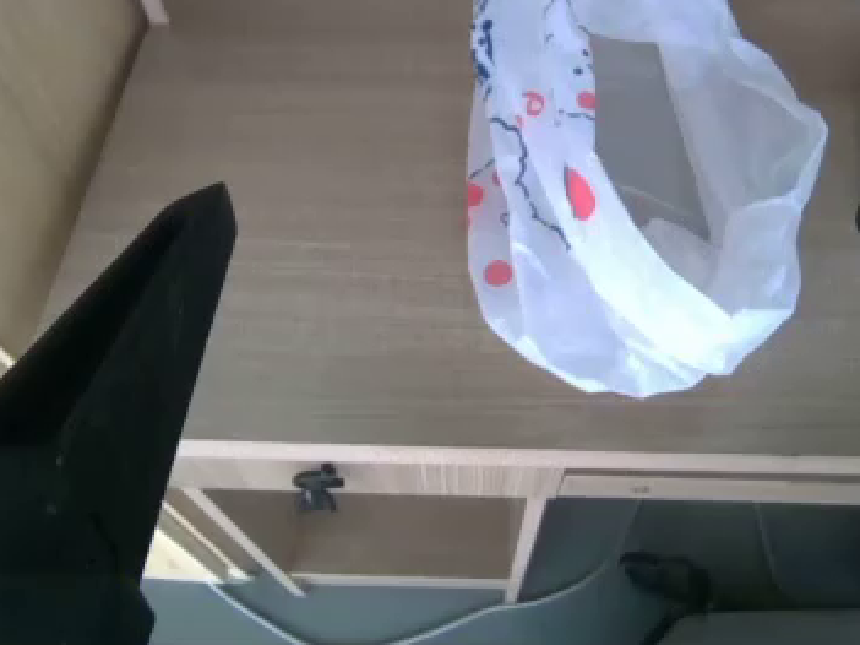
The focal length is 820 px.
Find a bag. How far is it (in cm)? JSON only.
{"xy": [645, 163], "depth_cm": 55.0}
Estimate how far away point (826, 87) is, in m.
0.608
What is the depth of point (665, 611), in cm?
106.4
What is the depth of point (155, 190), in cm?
54.9
